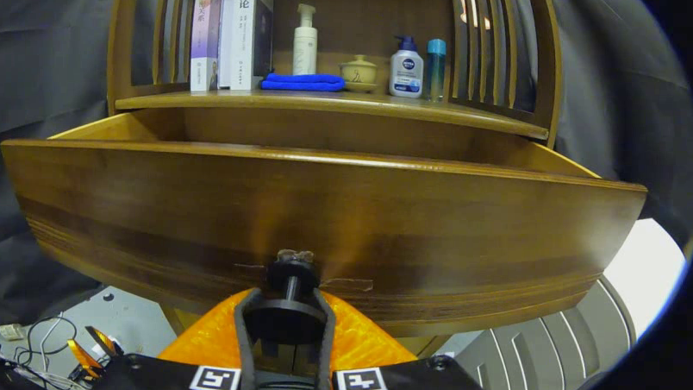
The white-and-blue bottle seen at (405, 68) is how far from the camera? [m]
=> 0.484 m
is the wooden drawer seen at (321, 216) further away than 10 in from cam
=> no
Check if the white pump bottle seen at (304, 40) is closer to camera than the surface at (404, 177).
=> no
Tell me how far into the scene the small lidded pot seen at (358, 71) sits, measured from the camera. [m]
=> 0.483 m
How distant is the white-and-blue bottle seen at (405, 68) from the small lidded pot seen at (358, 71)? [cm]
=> 9.3 cm
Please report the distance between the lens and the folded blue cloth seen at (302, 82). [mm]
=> 428 mm
